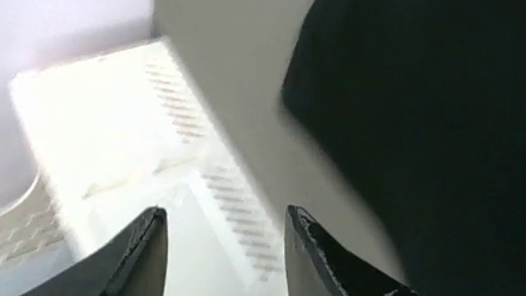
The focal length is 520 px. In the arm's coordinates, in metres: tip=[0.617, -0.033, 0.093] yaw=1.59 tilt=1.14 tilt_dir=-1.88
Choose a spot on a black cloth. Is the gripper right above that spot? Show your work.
Black cloth: at (461, 74)
Going straight down, the gripper lands at: (382, 167)
Gap right in the image ≈ 0.022 m
Gap up in the image ≈ 0.042 m
Image right, in the arm's axes = (cos(yaw), sin(yaw)) = (cos(1.59), sin(1.59)) = (-0.019, 1.000)
Image up, in the arm's axes = (-sin(yaw), cos(yaw)) = (-1.000, -0.019)
Move = gap right × image right + gap up × image up = 0.022 × (-0.019, 1.000) + 0.042 × (-1.000, -0.019) = (-0.042, 0.021) m
New position = tip + move = (0.617, -0.033) + (-0.042, 0.021) = (0.575, -0.012) m
Length of the move = √((-0.042)² + 0.021²) = 0.047 m
Lined up (within 0.02 m)? 0.047 ≥ 0.02, so no
